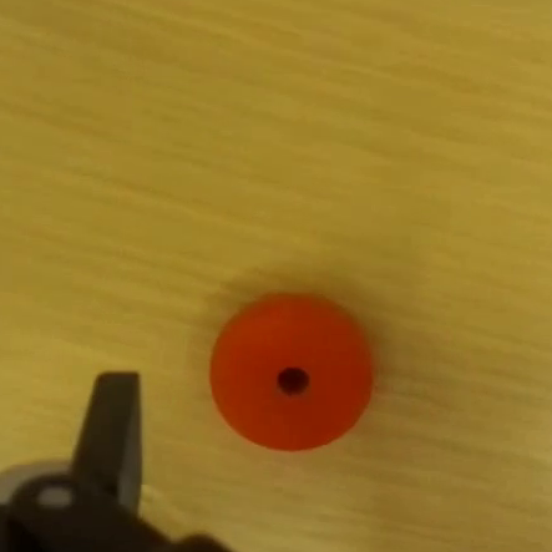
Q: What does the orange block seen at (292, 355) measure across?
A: 3.8 cm
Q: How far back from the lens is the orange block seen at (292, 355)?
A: 20.7 cm
